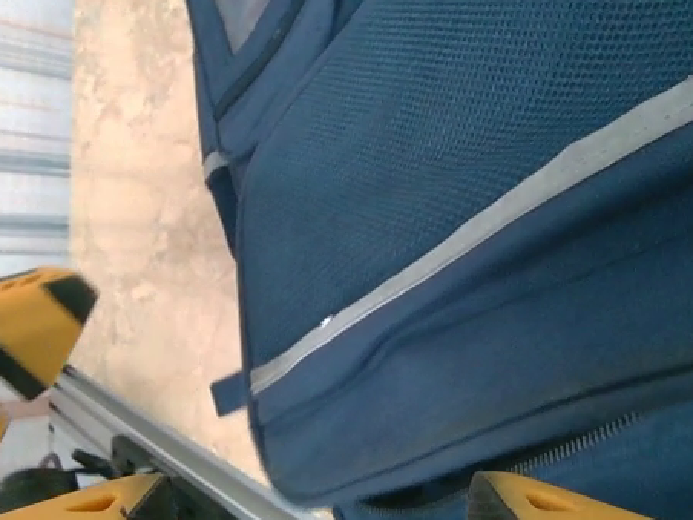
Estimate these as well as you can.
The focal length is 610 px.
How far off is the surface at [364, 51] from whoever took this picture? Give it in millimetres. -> 196 millimetres
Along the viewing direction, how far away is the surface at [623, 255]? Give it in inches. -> 5.6 inches
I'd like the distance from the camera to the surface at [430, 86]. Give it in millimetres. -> 176 millimetres
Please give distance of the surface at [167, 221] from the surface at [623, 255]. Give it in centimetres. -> 41.7 centimetres
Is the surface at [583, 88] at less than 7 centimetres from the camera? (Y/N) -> N
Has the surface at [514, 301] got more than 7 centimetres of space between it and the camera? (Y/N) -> Y
